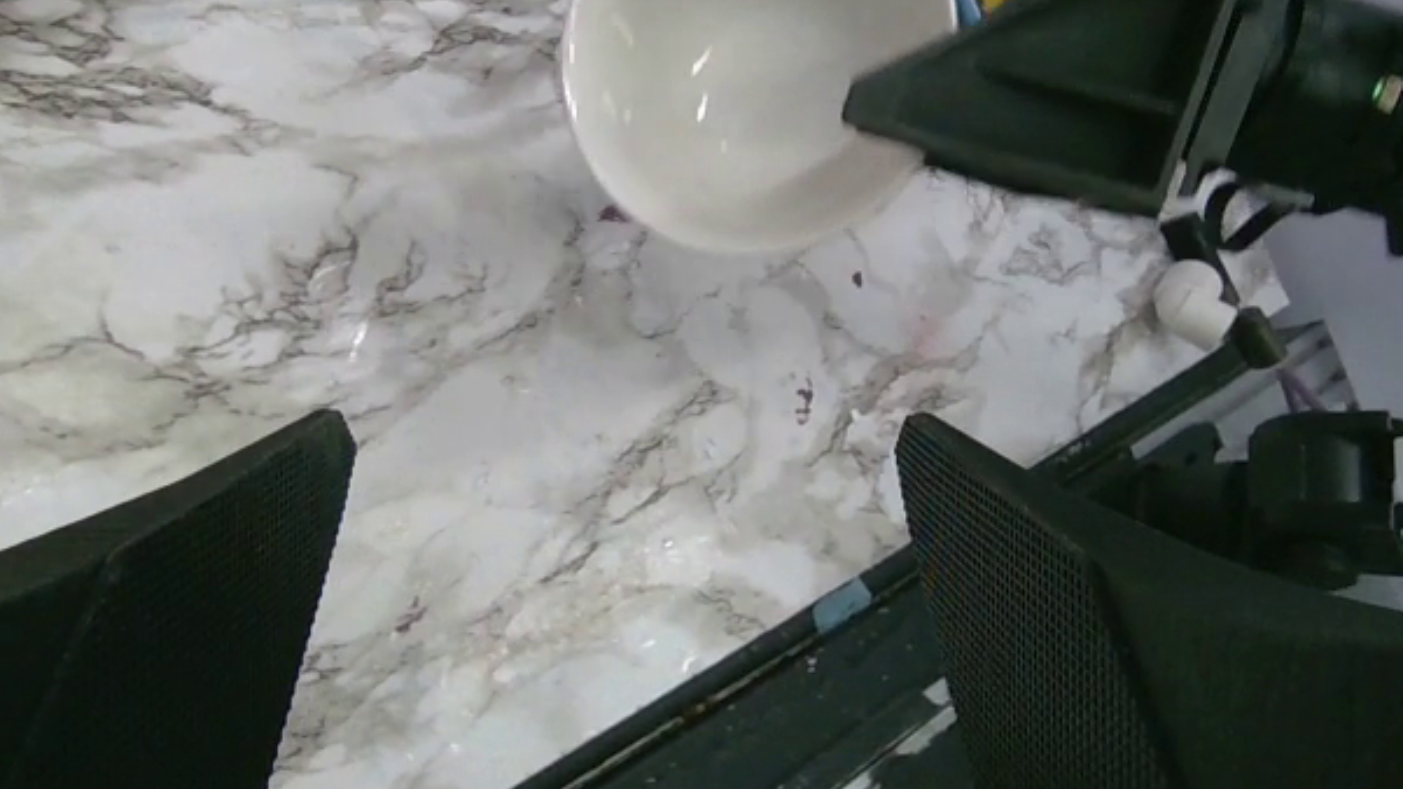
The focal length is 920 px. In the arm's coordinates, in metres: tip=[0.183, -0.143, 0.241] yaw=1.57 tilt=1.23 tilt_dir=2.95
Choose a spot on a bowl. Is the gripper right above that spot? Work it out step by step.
Bowl: pixel (750, 36)
Going straight down, the gripper lands at: (353, 531)
Gap right in the image: about 0.077 m
Gap up in the image: about 0.142 m
Image right, in the arm's axes = (cos(yaw), sin(yaw)) = (cos(1.57), sin(1.57)) = (0.001, 1.000)
Image up, in the arm's axes = (-sin(yaw), cos(yaw)) = (-1.000, 0.001)
Move = gap right * image right + gap up * image up = 0.077 * (0.001, 1.000) + 0.142 * (-1.000, 0.001) = (-0.142, 0.077) m
Target = tip + move = (0.183, -0.143) + (-0.142, 0.077) = (0.041, -0.066) m
Distance to move = sqrt((-0.142)^2 + 0.077^2) = 0.162 m
Lined up (within 0.02 m)? 0.162 >= 0.02, so no
